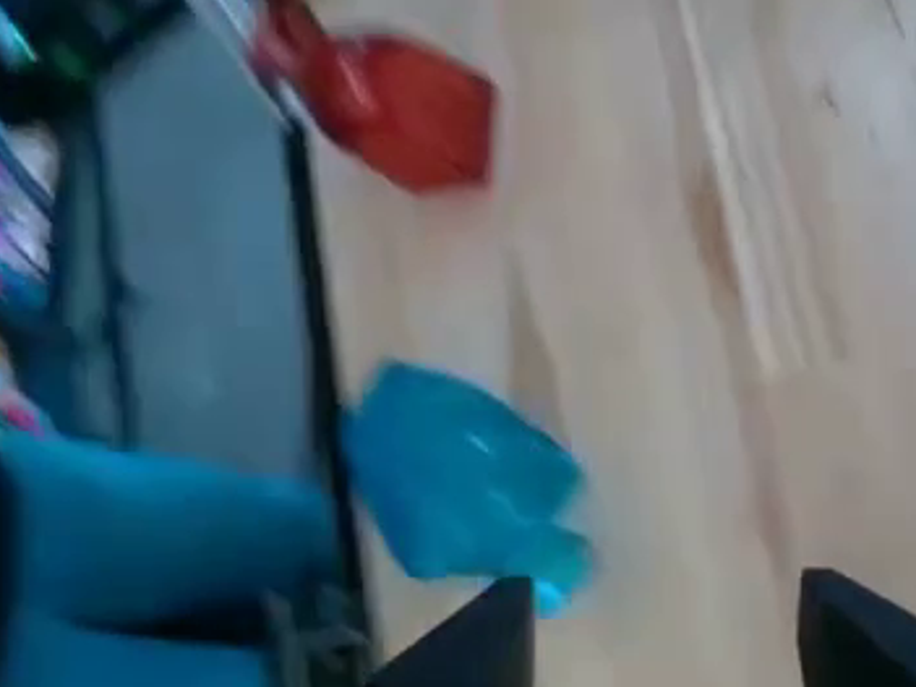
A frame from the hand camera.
How far away along the pointing direction is the teal vase at (468, 495) from the gripper fingertips?
Answer:
approx. 230 mm
How far is the red vase at (400, 111) from the fingertips, broken down into sideways, up-down and forward-back?
Answer:
95 mm to the left, 70 mm up, 309 mm forward
Is the teal vase at (468, 495) on the gripper's line, within 42 mm? Reply YES or NO.
Answer:
NO
